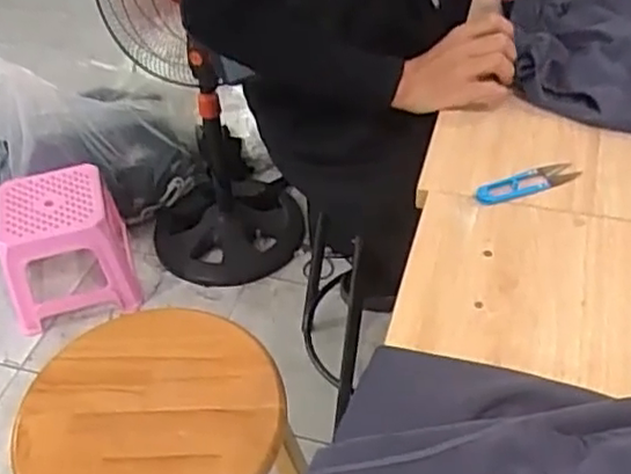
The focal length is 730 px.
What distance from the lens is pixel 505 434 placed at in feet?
1.729

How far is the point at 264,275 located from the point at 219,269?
0.107 m

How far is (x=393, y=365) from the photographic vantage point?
59.4 cm

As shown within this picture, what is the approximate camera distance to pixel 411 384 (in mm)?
570

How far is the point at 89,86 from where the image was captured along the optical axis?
1.902 meters

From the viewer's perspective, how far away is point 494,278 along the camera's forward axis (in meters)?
0.664

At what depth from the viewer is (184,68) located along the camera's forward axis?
1.441m

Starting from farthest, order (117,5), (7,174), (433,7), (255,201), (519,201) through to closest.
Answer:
(255,201) → (7,174) → (117,5) → (433,7) → (519,201)

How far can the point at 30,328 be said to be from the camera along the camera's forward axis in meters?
1.593

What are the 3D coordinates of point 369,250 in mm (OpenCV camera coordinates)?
(97, 25, 1301)

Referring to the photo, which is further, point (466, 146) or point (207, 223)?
point (207, 223)

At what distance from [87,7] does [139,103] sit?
510 mm

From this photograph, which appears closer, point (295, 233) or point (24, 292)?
point (24, 292)

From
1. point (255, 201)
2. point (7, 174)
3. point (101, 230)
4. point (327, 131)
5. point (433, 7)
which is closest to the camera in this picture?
point (327, 131)

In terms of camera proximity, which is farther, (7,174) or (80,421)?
(7,174)

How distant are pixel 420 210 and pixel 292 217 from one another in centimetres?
105.8

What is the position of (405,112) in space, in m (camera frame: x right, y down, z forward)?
(0.110, -0.151, 0.888)

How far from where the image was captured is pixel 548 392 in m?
0.559

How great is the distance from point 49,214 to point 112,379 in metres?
0.829

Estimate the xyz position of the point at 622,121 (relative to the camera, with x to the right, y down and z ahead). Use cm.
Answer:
(34.4, -13.0, 82.5)

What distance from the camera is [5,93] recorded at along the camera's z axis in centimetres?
157.4

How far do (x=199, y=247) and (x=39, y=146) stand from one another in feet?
1.410

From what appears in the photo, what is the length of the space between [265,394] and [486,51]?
0.446m
